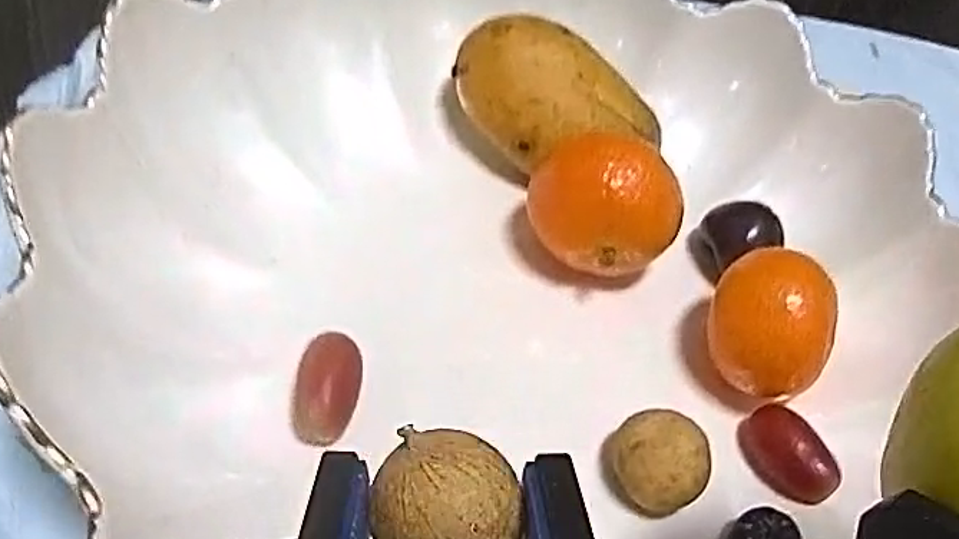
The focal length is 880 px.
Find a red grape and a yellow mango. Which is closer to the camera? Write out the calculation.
Red grape: at (327, 383), depth ~ 22.1 cm
Yellow mango: at (549, 93), depth ~ 28.0 cm
Comparison: 22.1 < 28.0
Closer to the camera: red grape
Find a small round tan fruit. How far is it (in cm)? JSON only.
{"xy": [445, 509], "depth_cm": 10.8}
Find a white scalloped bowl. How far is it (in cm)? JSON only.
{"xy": [169, 201], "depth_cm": 24.2}
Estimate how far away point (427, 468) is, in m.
0.112
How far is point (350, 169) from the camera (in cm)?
28.9
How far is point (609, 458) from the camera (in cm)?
22.6
